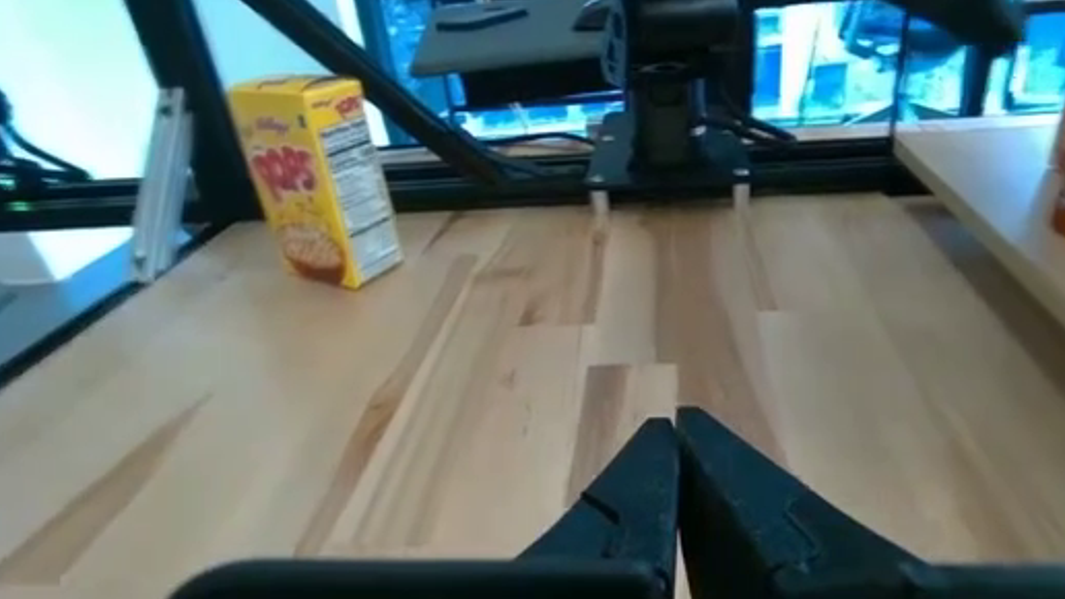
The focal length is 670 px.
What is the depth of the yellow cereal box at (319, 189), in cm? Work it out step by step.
Physical span ≈ 12.6 cm
Opposite edges: (290, 77), (345, 285)
Span in the image = sqrt((345 - 290)^2 + (285 - 77)^2) = 215 px
Distance = focal length * physical span / span in the image = 670 * 12.6 / 215 = 39.3 cm
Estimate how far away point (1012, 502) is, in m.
0.24
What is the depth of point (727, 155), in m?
0.51
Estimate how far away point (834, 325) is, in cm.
35.3
